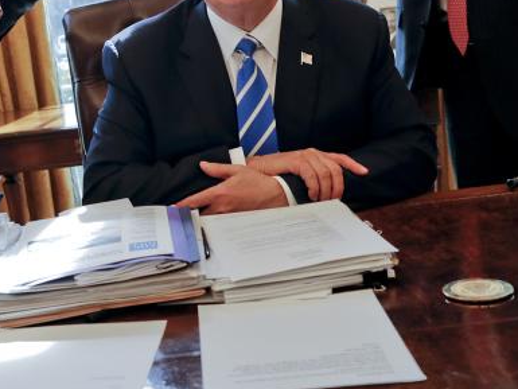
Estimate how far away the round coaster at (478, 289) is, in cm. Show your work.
Edges: (441, 290), (515, 290)
Real size: about 8.9 cm
Size in the image = 515 - 441 = 74 px
Focal length: about 880 px
Distance from the camera = focal length * real size / size in the image = 880 * 8.9 / 74 = 105.8 cm
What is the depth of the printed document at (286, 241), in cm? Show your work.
Edges: (205, 272), (396, 248)
Real size: about 27.2 cm
Size in the image = sqrt((396 - 205)^2 + (272 - 248)^2) = 193 px
Distance from the camera = focal length * real size / size in the image = 880 * 27.2 / 193 = 124.0 cm
